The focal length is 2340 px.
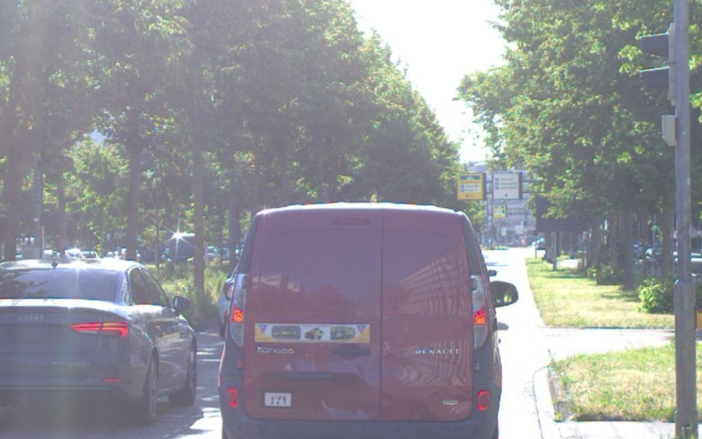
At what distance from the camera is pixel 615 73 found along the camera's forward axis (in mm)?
49543

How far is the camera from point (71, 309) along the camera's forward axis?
1808 centimetres

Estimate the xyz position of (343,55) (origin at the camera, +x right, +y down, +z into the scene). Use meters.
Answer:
(-0.21, -4.46, 64.11)

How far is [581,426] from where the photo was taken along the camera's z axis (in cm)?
1960

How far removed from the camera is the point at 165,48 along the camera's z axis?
108 feet

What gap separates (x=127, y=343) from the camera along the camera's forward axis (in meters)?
18.1

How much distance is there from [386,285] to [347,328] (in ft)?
1.10

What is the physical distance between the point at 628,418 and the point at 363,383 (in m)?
7.02

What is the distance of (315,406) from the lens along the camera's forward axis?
45.1 ft

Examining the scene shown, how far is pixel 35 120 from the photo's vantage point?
32.3 m

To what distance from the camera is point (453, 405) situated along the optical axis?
13.7 meters

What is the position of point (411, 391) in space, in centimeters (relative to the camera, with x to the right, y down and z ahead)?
(36, 100, 1368)

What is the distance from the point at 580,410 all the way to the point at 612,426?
1.31m

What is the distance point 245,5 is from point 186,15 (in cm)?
822

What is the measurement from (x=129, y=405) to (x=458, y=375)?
17.7ft

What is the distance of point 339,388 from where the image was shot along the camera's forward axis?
13728 millimetres

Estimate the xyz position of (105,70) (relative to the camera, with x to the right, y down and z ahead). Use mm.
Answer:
(-3530, -2124, 33581)
